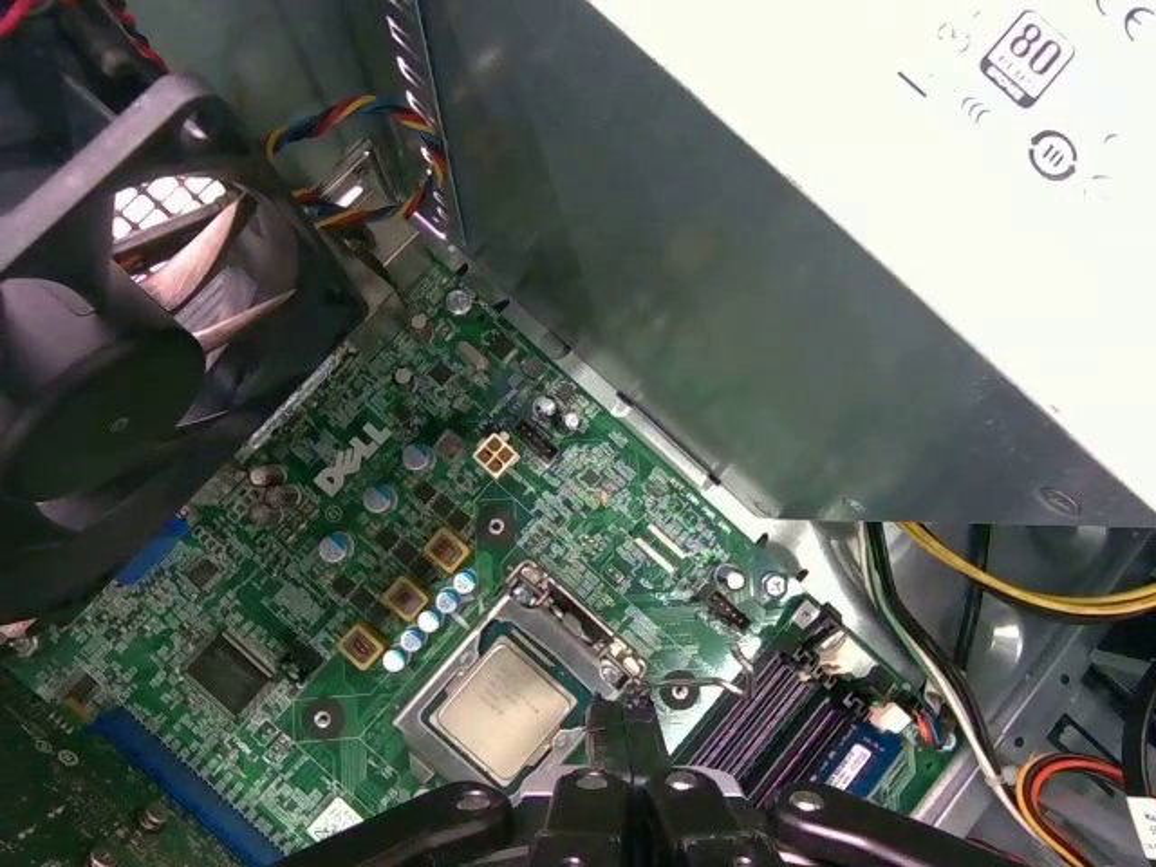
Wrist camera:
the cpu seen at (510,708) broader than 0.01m yes
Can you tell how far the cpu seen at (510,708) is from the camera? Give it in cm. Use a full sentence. From the viewpoint of this photo, the cpu seen at (510,708) is 20.9cm away.
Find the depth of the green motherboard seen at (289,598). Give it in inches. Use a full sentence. The z-distance from the camera to the green motherboard seen at (289,598) is 8.3in.
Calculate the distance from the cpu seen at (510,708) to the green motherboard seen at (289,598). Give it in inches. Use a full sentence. distance from the cpu seen at (510,708) to the green motherboard seen at (289,598) is roughly 2.9in
